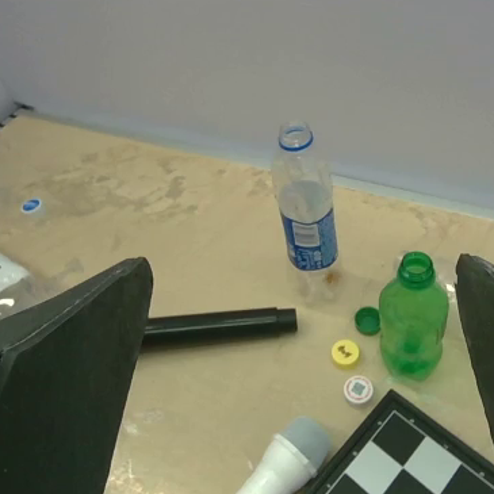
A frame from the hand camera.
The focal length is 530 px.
Looking down the gripper's axis, the fingertips are behind the chessboard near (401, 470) by 0.03 metres.
Measured from the camera, the white cap near (356, 389) is 0.52 metres away.
Relative to the end effector, the white cap near (356, 389) falls on the right.
Compared with the fingertips, the chessboard sits off to the side by 0.08 metres right.
To center on the bottle near (413, 303), the arm must translate right.
The estimated depth of the bottle near (413, 303) from the camera is 0.45 metres.
